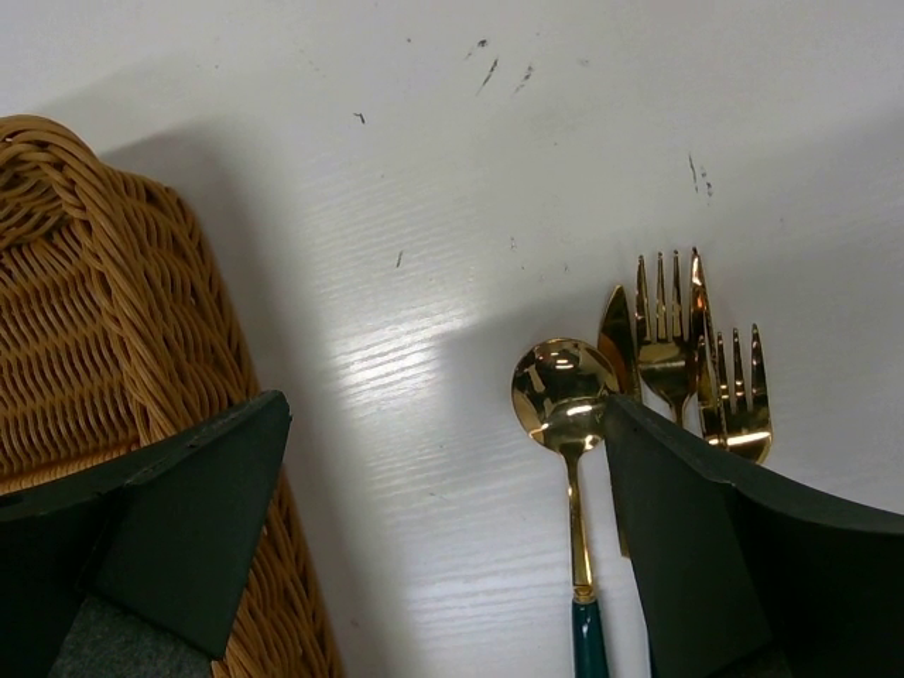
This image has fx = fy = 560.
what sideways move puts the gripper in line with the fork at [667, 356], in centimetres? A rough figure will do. 8 cm right
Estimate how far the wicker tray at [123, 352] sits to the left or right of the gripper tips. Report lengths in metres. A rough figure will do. 0.11 m left
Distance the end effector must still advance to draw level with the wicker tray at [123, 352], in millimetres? 33 mm
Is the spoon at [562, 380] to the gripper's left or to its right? right
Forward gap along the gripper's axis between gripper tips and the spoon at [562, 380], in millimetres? 27 mm
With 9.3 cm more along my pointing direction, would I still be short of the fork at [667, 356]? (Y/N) N
